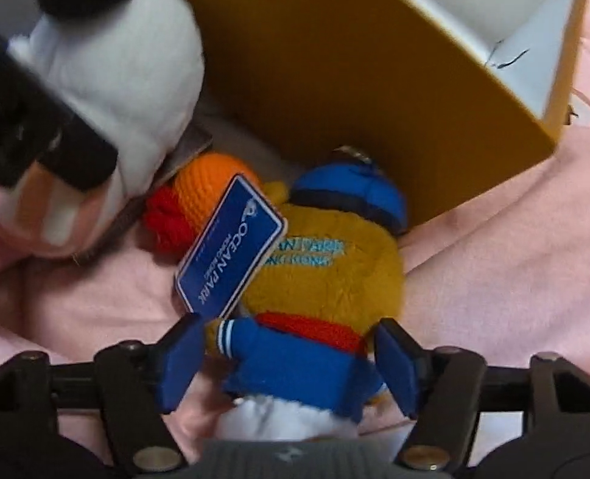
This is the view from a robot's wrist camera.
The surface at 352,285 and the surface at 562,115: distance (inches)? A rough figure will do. About 4 in apart.
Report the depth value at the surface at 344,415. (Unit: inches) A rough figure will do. Depth: 6 in.
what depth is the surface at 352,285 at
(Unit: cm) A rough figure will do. Around 16 cm.
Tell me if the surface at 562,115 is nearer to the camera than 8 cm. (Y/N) N
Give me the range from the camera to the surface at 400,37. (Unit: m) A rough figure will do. It's about 0.14 m away.
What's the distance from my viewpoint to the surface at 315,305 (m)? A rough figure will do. The depth is 0.15 m.
